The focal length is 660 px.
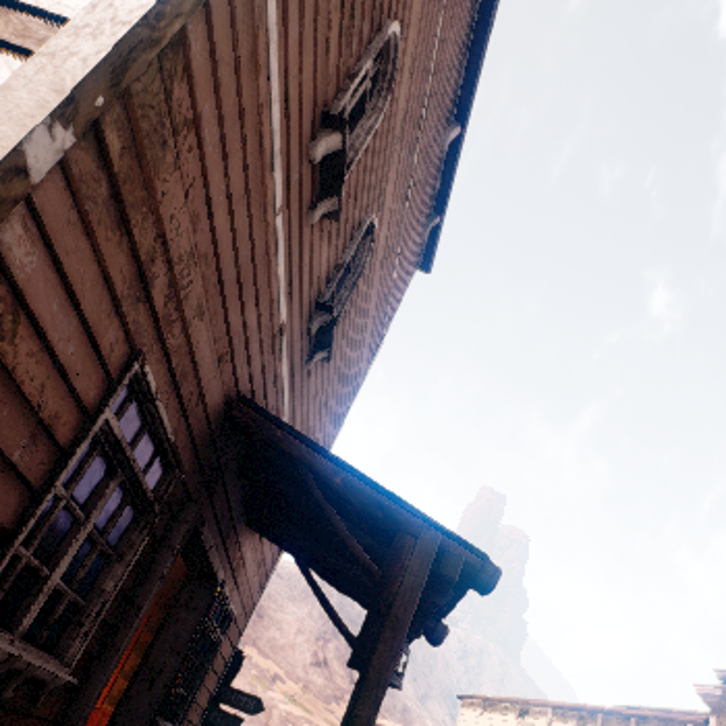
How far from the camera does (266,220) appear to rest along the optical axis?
4642mm

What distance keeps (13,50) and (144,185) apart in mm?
681

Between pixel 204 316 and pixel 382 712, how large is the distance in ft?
200

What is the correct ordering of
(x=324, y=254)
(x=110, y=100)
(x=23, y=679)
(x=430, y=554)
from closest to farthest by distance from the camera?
(x=110, y=100) < (x=23, y=679) < (x=430, y=554) < (x=324, y=254)

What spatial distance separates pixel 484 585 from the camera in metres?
4.54

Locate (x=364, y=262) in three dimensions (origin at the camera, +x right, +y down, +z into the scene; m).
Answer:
(0.03, -1.10, 8.07)

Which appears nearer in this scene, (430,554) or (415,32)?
(430,554)

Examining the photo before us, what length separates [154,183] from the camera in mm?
3142

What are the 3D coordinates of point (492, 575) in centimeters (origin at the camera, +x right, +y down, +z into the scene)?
(94, 154, 456)

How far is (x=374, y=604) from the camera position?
4.26 m

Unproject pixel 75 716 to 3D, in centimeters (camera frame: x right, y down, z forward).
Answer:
(-184, 227, 400)

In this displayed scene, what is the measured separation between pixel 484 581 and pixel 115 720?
3.49 metres

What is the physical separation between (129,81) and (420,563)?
323cm

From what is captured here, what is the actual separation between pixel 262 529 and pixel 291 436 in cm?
209

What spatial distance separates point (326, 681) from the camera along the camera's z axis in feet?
171

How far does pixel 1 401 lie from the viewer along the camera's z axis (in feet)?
8.42

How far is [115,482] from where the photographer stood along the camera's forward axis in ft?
12.3

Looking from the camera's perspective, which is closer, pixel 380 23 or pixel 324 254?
pixel 380 23

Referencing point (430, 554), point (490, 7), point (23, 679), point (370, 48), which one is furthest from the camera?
point (490, 7)

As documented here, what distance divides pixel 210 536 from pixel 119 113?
3.54 m

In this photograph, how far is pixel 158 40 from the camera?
283 cm

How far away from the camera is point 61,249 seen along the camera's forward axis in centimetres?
265

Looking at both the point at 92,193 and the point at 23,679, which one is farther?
the point at 23,679
